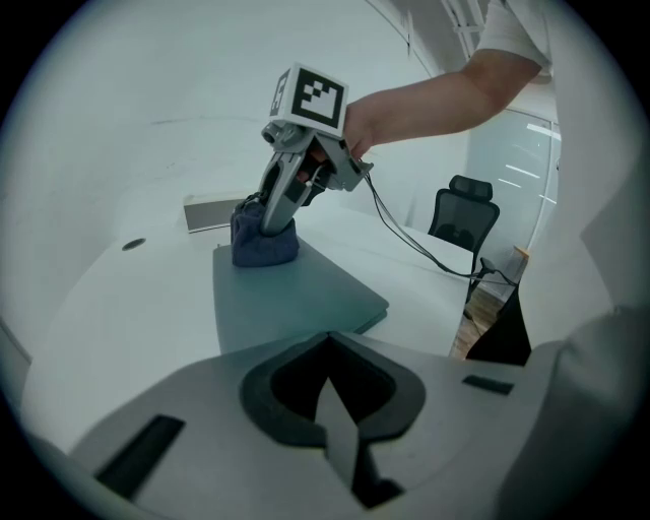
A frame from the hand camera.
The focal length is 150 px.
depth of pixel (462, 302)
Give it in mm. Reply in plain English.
Seen from the camera, pixel (462, 302) lies at a depth of 171 mm.
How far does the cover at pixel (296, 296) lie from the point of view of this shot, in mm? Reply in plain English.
The estimated depth of the cover at pixel (296, 296) from the camera is 147 mm.
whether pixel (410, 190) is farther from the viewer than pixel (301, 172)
Yep.
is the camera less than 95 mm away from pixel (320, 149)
Nope.
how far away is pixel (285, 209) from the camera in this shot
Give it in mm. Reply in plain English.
The depth at pixel (285, 209) is 167 mm.
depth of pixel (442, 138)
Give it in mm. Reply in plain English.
From the lens, pixel (442, 138) is about 1166 mm away.
